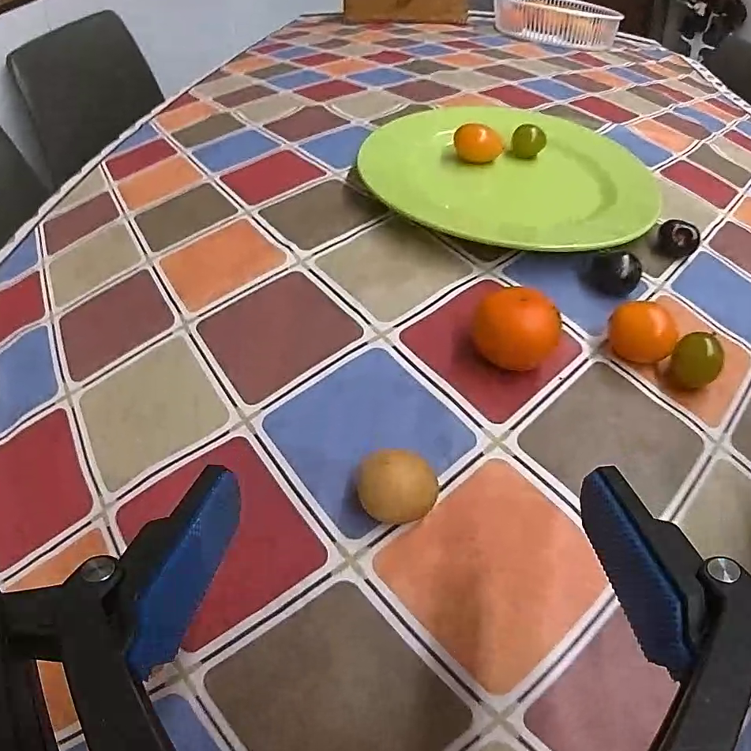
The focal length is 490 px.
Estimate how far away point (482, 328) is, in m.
0.202
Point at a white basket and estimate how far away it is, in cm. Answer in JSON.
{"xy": [527, 15], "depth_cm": 70.5}
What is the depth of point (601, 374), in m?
0.214
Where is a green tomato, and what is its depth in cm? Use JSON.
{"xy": [699, 354], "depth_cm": 19.5}
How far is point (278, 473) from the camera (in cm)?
17.9
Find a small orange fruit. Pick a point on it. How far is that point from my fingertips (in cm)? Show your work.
Where the fingertips would meet: pixel (409, 466), depth ≈ 13.1 cm
Small orange fruit: pixel (515, 321), depth ≈ 19.5 cm
Forward = object depth − fingertip depth = 19.5 − 13.1 = 6.4 cm
Right of the fingertips ≈ 4.3 cm
Down from the fingertips ≈ -4.2 cm
Straight-line distance = √(forward² + right² + down²) = √(6.4² + 4.3² + (-4.2)²) = 8.8 cm
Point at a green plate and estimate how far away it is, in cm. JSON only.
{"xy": [584, 193], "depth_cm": 31.9}
